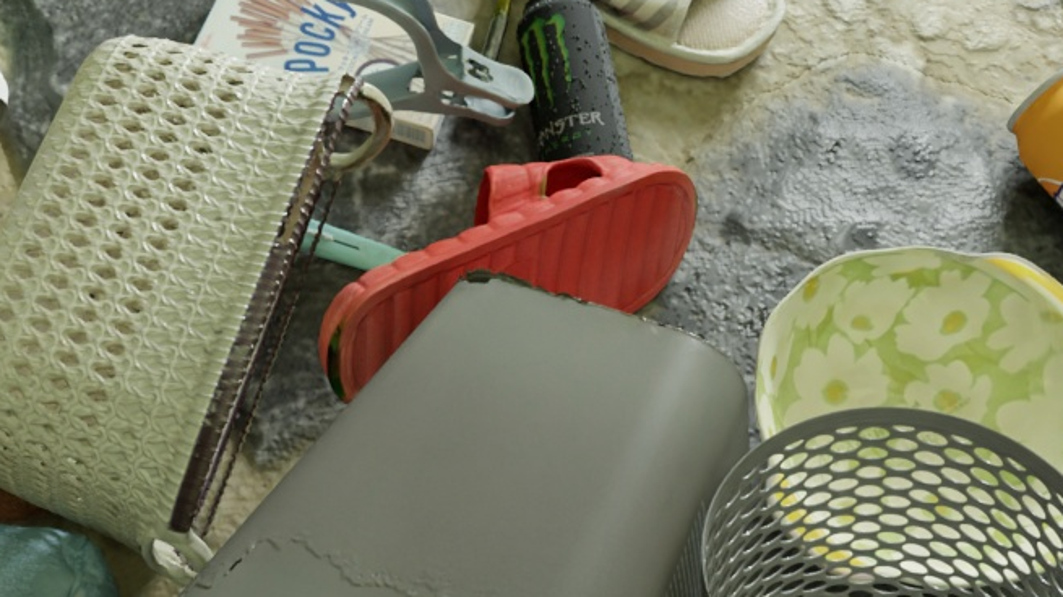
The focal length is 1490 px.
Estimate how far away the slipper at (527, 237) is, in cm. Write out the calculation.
Edges: (322, 316), (697, 204)
Real size across the view: about 20.3 cm
Apparent size = sqrt((697 - 322)^2 + (316 - 204)^2) = 391 px
Distance from the camera = focal length * real size / apparent size = 1490 * 20.3 / 391 = 77.4 cm
